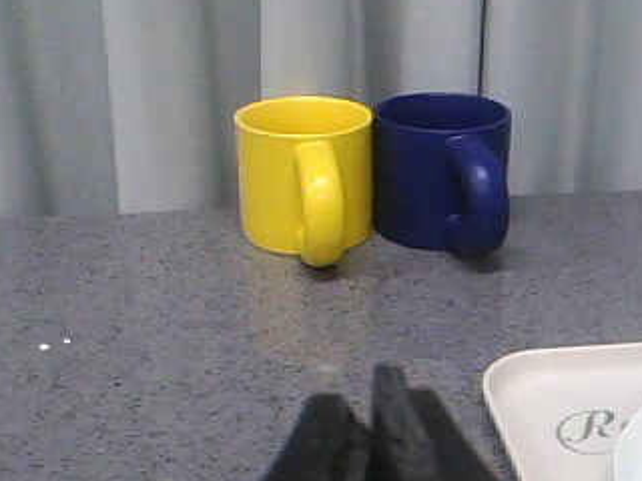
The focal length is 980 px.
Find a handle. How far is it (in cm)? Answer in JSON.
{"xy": [317, 239], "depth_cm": 58.1}
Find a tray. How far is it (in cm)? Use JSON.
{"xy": [562, 403], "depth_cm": 46.8}
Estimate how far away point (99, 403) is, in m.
0.47
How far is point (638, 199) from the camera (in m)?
0.72
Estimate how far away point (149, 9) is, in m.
0.64
